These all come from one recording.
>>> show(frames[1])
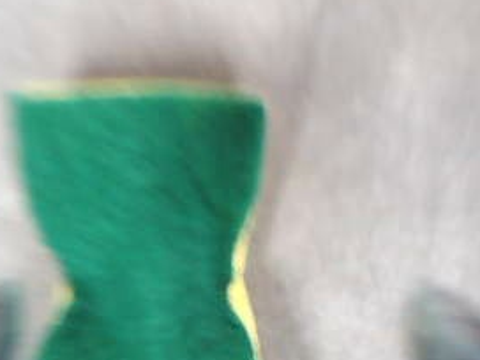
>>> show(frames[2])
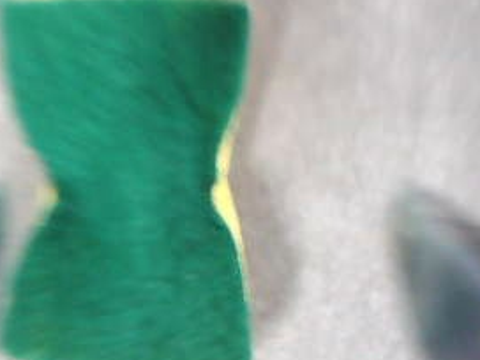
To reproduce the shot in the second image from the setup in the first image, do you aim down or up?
down
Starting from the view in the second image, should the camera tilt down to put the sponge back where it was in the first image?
no
